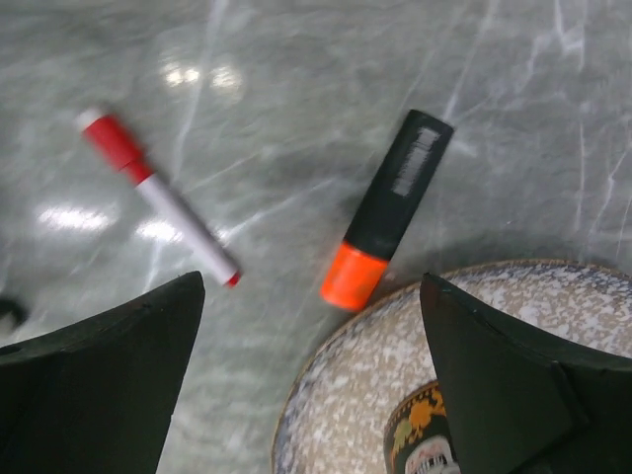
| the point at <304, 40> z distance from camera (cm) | 17.7 |
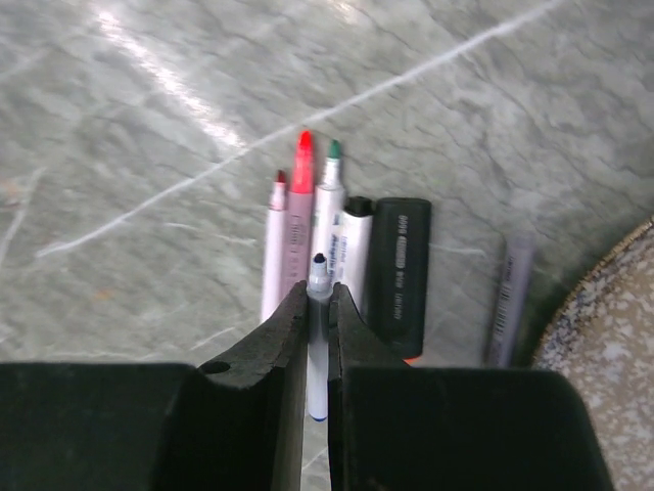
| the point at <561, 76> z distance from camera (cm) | 15.5 |
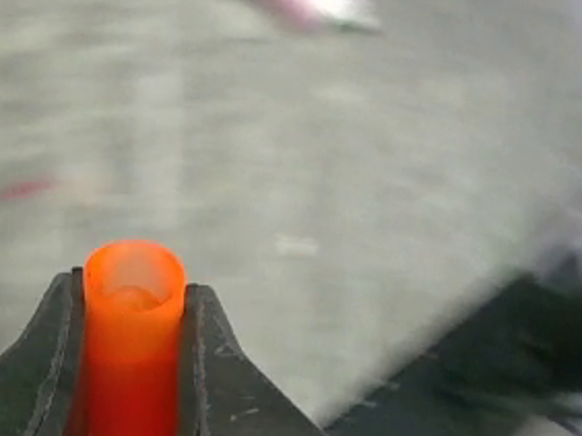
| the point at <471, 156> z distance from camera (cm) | 49.3 |
